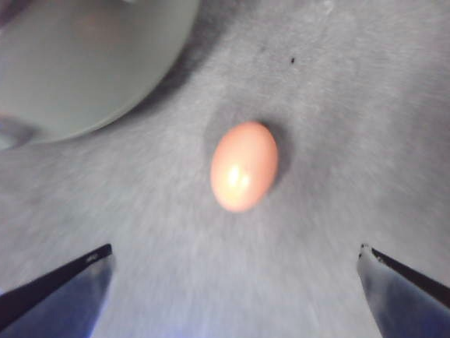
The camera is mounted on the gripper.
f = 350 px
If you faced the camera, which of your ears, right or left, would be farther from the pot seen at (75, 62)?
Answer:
left
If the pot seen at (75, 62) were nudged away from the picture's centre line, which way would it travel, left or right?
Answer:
left
